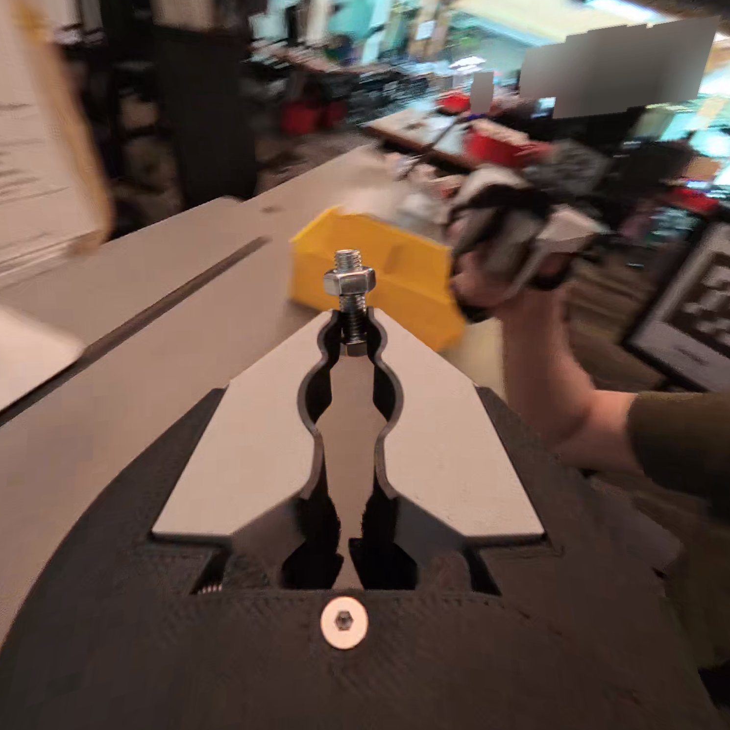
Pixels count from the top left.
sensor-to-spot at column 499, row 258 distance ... 11.7 inches
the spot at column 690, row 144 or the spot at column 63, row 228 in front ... the spot at column 63, row 228
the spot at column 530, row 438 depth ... 3.3 inches
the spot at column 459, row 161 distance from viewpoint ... 70.6 inches
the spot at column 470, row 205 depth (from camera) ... 8.4 inches
